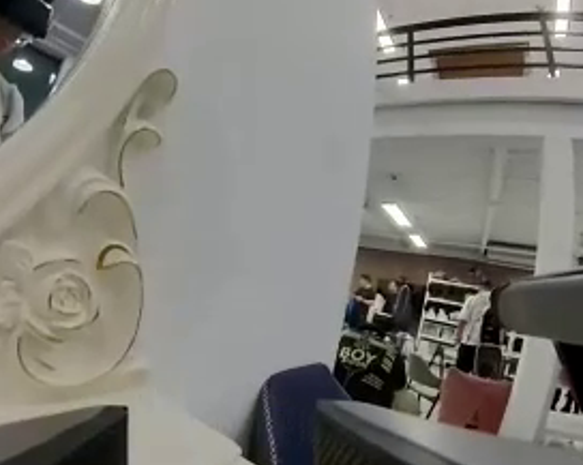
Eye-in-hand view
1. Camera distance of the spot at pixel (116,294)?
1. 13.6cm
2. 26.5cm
2.
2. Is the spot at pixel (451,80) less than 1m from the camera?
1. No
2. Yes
1.
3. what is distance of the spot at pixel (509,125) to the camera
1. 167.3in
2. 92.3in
2.
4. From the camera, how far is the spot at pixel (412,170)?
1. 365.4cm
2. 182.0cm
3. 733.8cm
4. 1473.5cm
1.
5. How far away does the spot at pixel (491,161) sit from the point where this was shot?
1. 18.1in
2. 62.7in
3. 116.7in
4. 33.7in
3.
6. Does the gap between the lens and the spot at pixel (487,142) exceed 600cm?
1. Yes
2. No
2.
